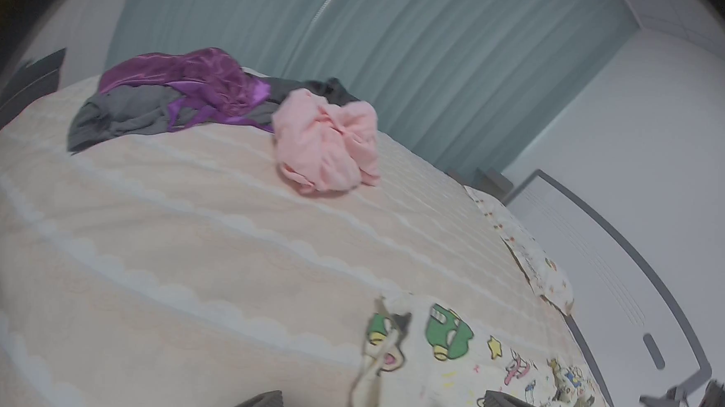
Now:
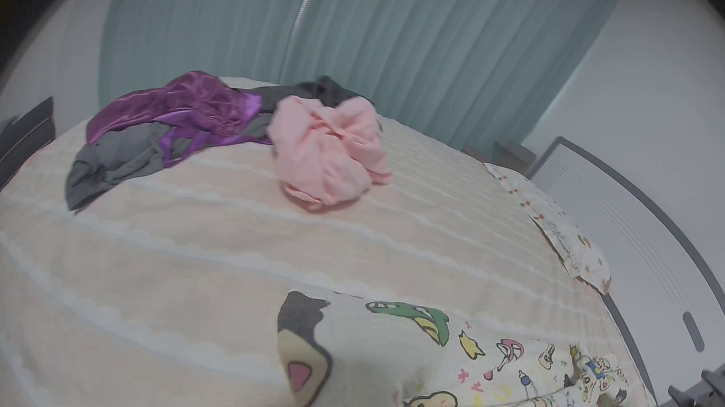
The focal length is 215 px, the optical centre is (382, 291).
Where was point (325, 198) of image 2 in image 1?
[319, 184]
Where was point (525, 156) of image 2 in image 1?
[503, 184]
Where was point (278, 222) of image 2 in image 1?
[271, 197]
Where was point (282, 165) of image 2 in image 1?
[284, 147]
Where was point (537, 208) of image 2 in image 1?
[509, 231]
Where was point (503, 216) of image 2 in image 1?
[477, 234]
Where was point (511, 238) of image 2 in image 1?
[482, 252]
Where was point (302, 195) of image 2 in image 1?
[297, 177]
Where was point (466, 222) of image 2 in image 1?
[443, 231]
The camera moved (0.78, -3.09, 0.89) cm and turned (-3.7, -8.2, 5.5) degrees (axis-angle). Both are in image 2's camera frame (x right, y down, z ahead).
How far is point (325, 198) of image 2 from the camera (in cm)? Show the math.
Same point in image 1: (319, 184)
Lens distortion: too large to triangulate
Depth ≈ 20.9 cm
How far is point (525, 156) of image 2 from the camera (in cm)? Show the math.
Same point in image 1: (503, 184)
Lens distortion: too large to triangulate
Depth ≈ 112.5 cm
